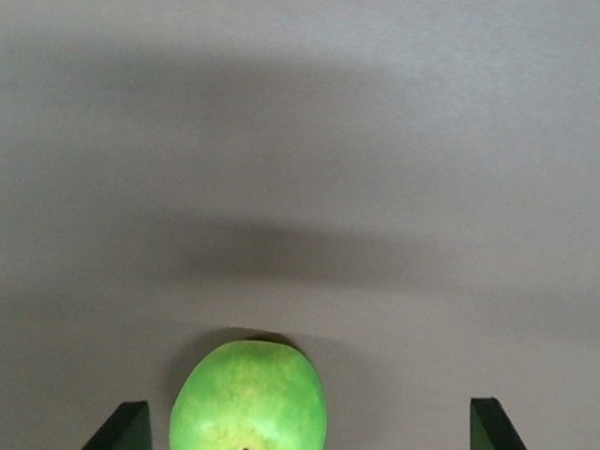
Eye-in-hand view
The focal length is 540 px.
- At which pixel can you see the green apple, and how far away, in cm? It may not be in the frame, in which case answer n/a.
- (248,425), 25 cm
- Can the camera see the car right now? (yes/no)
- No.
